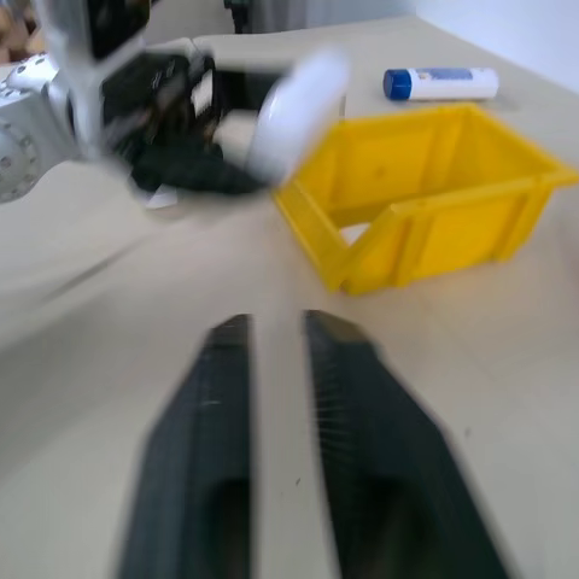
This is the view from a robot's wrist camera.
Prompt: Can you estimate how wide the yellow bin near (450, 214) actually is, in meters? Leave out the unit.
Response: 0.122

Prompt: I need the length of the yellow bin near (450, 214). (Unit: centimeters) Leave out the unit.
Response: 18.6

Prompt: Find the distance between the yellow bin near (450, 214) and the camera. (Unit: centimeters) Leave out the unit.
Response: 28.4

